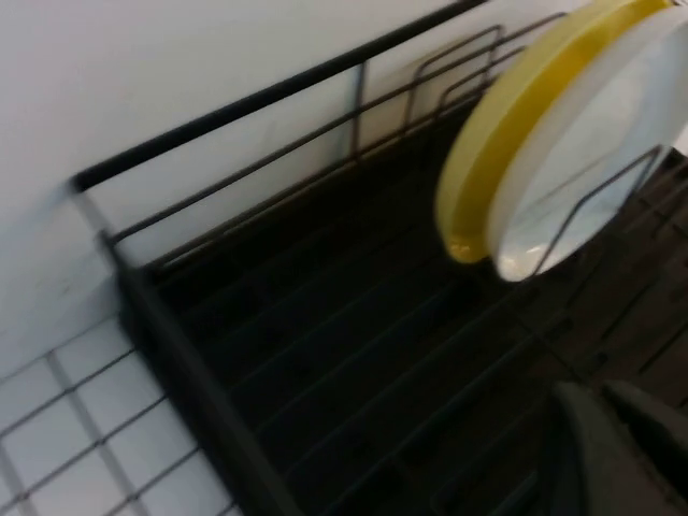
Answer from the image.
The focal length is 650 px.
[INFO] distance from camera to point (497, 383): 0.414 m
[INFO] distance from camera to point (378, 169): 0.510 m
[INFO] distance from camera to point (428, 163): 0.519 m
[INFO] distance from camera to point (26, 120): 0.292 m
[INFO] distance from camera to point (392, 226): 0.478 m
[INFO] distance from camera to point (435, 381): 0.407 m
